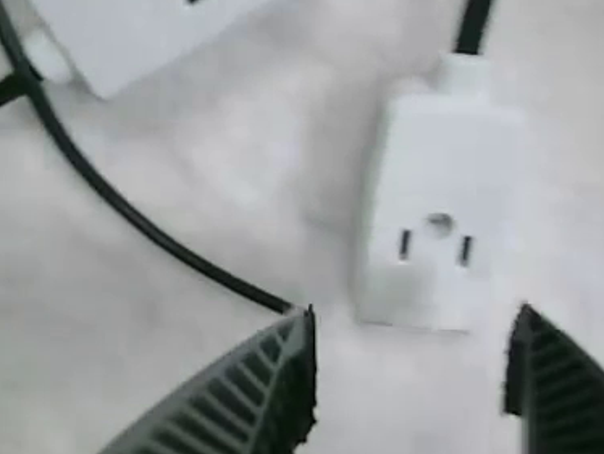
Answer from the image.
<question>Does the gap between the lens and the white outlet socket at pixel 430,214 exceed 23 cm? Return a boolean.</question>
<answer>false</answer>
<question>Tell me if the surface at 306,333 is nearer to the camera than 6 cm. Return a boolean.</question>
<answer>false</answer>
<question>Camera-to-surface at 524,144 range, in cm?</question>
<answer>The surface at 524,144 sits about 13.8 cm away.</answer>
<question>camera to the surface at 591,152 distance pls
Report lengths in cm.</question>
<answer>That's 13.8 cm.</answer>
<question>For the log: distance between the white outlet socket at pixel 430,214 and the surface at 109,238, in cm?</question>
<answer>Best guess: 6.7 cm.</answer>
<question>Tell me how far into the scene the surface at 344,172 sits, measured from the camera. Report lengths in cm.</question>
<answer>That's 14.3 cm.</answer>
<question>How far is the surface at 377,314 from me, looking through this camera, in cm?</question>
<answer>Roughly 15.6 cm from the viewpoint.</answer>
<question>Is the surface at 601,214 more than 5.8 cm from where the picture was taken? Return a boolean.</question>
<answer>true</answer>
